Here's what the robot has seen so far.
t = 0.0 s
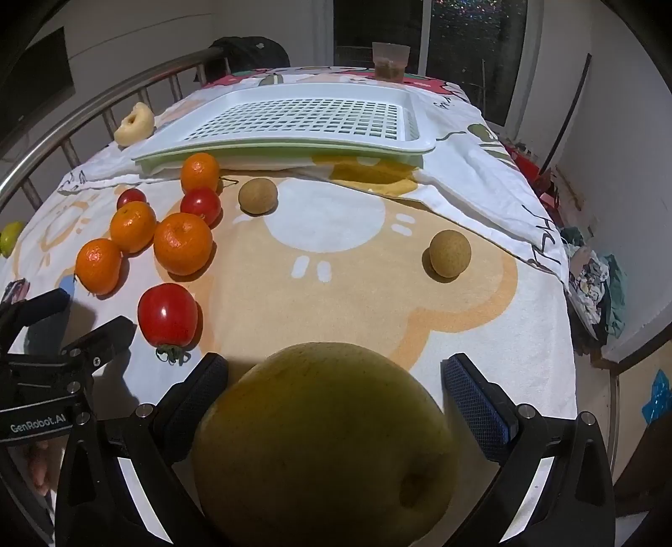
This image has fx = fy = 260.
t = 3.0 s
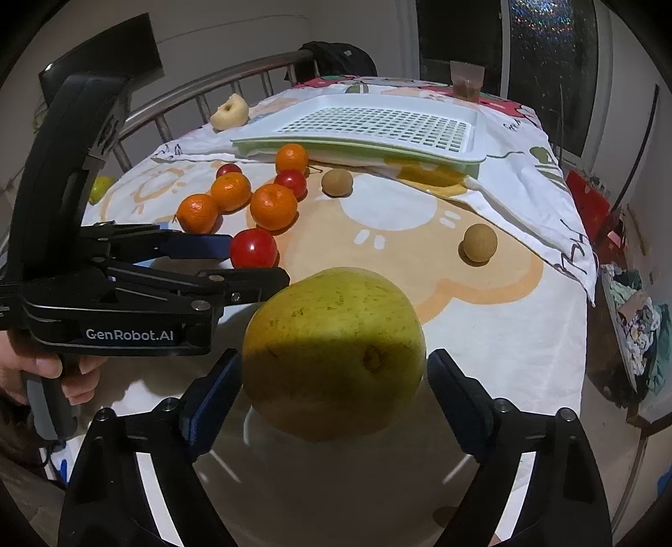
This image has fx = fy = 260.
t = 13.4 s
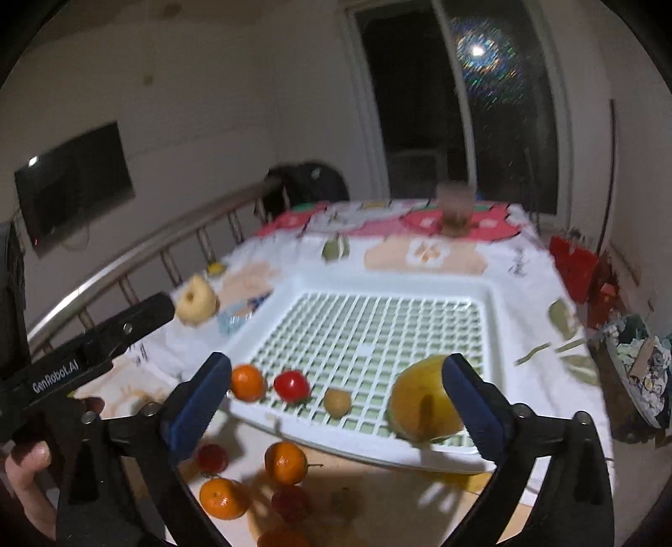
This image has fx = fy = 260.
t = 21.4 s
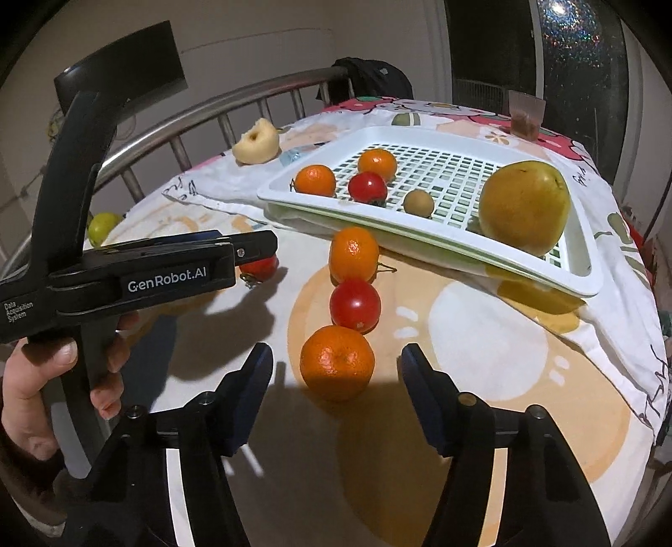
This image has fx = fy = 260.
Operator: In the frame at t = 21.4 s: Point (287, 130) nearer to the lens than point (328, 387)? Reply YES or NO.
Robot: NO.
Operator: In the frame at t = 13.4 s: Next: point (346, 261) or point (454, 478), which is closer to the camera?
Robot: Point (454, 478).
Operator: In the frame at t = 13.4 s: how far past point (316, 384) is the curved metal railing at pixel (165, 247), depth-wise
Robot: Approximately 32.5 cm.
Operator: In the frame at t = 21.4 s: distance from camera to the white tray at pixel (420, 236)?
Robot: Approximately 15.7 cm.
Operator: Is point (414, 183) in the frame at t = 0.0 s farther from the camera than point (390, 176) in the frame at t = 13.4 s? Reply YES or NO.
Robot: NO.
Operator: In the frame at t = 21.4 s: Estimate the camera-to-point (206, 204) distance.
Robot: Approximately 31.5 cm.
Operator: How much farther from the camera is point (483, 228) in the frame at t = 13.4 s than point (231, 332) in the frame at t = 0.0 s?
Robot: 40.9 cm.
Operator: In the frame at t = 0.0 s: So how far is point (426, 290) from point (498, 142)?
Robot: Approximately 28.7 cm.
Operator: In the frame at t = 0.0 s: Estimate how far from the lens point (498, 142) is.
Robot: Approximately 26.1 cm.
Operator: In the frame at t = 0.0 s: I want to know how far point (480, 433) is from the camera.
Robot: Approximately 6.8 cm.
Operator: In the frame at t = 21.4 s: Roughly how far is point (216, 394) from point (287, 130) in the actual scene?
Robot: Approximately 55.2 cm.
